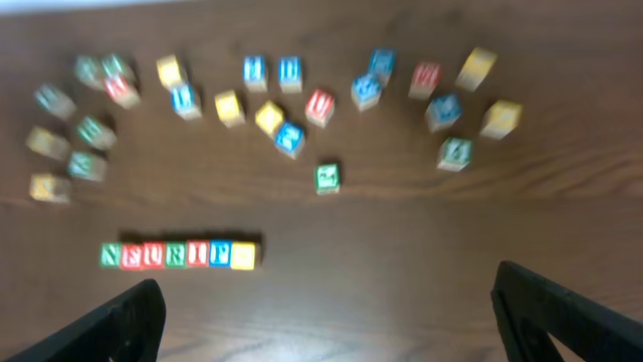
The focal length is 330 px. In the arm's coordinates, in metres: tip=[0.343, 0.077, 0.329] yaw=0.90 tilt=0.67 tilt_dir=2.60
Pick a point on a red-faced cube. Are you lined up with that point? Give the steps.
Red-faced cube: pixel (197, 245)
Spot straight below the gripper: (344, 268)
Offset right in the image: about -0.189 m
Offset up in the image: about 0.026 m
Image right, in the arm's axes = (cos(yaw), sin(yaw)) = (cos(0.90), sin(0.90)) = (0.622, 0.783)
Image up, in the arm's axes = (-sin(yaw), cos(yaw)) = (-0.783, 0.622)
Move = offset right * image right + offset up * image up = -0.189 * (0.622, 0.783) + 0.026 * (-0.783, 0.622) = (-0.138, -0.132) m
Goal = tip + move = (0.343, 0.077) + (-0.138, -0.132) = (0.205, -0.055) m
Distance to move = sqrt((-0.138)^2 + (-0.132)^2) = 0.191 m
Lined up (within 0.02 m)? 0.191 >= 0.02, so no
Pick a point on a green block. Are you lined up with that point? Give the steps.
Green block: pixel (111, 247)
Spot straight below the gripper: (344, 268)
Offset right in the image: about -0.310 m
Offset up in the image: about 0.022 m
Image right, in the arm's axes = (cos(yaw), sin(yaw)) = (cos(0.90), sin(0.90)) = (0.622, 0.783)
Image up, in the arm's axes = (-sin(yaw), cos(yaw)) = (-0.783, 0.622)
Move = offset right * image right + offset up * image up = -0.310 * (0.622, 0.783) + 0.022 * (-0.783, 0.622) = (-0.210, -0.229) m
Goal = tip + move = (0.343, 0.077) + (-0.210, -0.229) = (0.133, -0.152) m
Distance to move = sqrt((-0.210)^2 + (-0.229)^2) = 0.311 m
Lined up (within 0.02 m)? 0.311 >= 0.02, so no
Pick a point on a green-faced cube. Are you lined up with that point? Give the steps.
Green-faced cube: pixel (456, 150)
Spot straight below the gripper: (344, 268)
Offset right in the image: about 0.143 m
Offset up in the image: about 0.147 m
Image right, in the arm's axes = (cos(yaw), sin(yaw)) = (cos(0.90), sin(0.90)) = (0.622, 0.783)
Image up, in the arm's axes = (-sin(yaw), cos(yaw)) = (-0.783, 0.622)
Move = offset right * image right + offset up * image up = 0.143 * (0.622, 0.783) + 0.147 * (-0.783, 0.622) = (-0.026, 0.203) m
Goal = tip + move = (0.343, 0.077) + (-0.026, 0.203) = (0.317, 0.280) m
Distance to move = sqrt((-0.026)^2 + 0.203^2) = 0.205 m
Lined up (within 0.02 m)? 0.205 >= 0.02, so no
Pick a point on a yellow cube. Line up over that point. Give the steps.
Yellow cube: pixel (268, 114)
Spot straight below the gripper: (344, 268)
Offset right in the image: about -0.101 m
Offset up in the image: about 0.203 m
Image right, in the arm's axes = (cos(yaw), sin(yaw)) = (cos(0.90), sin(0.90)) = (0.622, 0.783)
Image up, in the arm's axes = (-sin(yaw), cos(yaw)) = (-0.783, 0.622)
Move = offset right * image right + offset up * image up = -0.101 * (0.622, 0.783) + 0.203 * (-0.783, 0.622) = (-0.222, 0.047) m
Goal = tip + move = (0.343, 0.077) + (-0.222, 0.047) = (0.121, 0.124) m
Distance to move = sqrt((-0.222)^2 + 0.047^2) = 0.227 m
Lined up already (within 0.02 m)? 0.227 >= 0.02, so no
